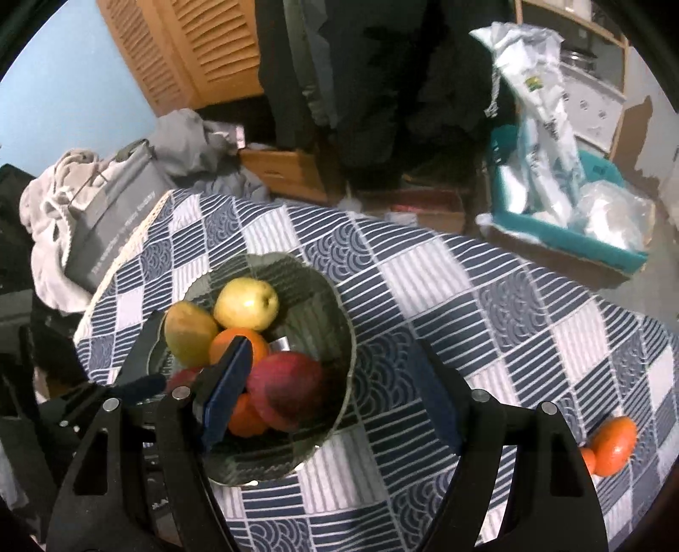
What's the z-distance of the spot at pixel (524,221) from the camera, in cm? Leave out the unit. 29.4
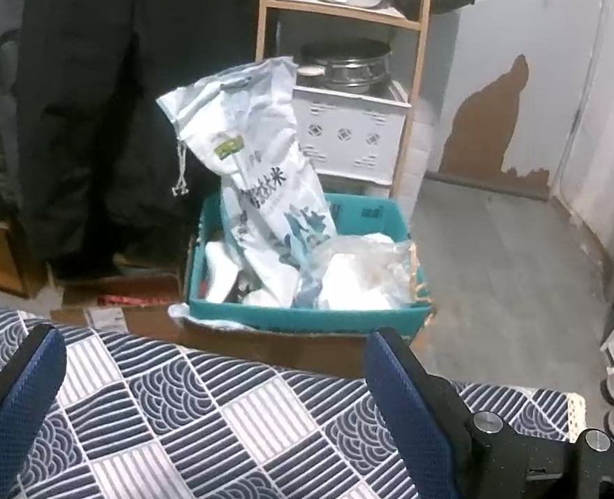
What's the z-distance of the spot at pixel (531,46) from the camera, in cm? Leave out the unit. 135.5
